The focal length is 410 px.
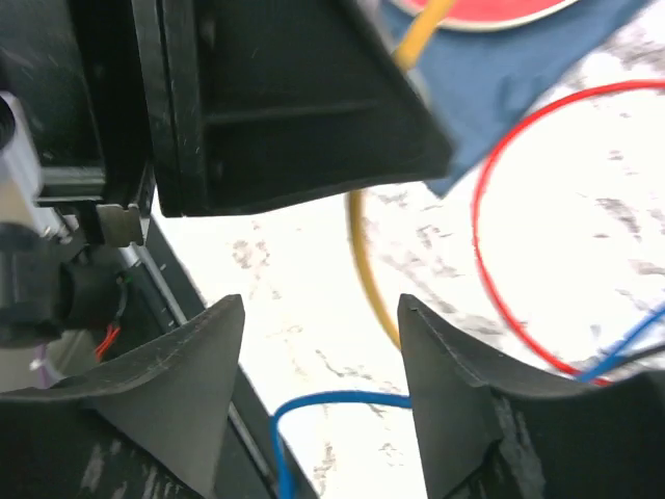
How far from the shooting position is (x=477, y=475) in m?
0.07

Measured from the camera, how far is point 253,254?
0.37 metres

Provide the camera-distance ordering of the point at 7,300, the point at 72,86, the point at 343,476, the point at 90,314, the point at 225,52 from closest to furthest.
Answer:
1. the point at 72,86
2. the point at 225,52
3. the point at 7,300
4. the point at 343,476
5. the point at 90,314

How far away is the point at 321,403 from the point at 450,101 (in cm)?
26.2

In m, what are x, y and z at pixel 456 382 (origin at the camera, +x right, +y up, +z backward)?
(0.024, -0.026, -0.080)

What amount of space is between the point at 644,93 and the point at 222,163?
320mm

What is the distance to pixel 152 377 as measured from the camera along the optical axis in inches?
3.09

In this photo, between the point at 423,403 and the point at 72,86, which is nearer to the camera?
the point at 72,86

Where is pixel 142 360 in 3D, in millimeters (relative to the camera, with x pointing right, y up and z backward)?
(-42, -24, -88)

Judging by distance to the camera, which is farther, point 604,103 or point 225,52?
point 604,103

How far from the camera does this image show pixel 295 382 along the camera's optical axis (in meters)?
0.34

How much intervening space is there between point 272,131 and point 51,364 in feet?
1.47

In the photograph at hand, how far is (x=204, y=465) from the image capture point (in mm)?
105

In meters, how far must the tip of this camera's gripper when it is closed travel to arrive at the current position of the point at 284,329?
0.21

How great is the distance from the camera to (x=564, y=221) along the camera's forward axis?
0.29 meters

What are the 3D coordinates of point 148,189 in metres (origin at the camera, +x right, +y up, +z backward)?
(-0.038, 0.013, -0.083)

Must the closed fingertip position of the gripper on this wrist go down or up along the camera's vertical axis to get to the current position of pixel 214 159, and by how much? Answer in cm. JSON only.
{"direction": "up", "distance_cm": 4.2}

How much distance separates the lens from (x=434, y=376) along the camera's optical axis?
97 millimetres

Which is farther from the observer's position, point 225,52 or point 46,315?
point 46,315

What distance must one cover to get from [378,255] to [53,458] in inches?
11.25

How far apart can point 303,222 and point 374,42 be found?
0.862 feet

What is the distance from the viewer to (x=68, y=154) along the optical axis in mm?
69

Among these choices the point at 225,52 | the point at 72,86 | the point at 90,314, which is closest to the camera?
the point at 72,86

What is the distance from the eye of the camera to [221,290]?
372 millimetres

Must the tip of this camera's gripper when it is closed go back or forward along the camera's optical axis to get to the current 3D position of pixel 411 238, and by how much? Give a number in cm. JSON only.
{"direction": "forward", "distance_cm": 17.4}

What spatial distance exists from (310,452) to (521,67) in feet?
1.11

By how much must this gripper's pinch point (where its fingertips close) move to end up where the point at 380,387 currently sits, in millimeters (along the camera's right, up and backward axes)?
(41, -86, -168)
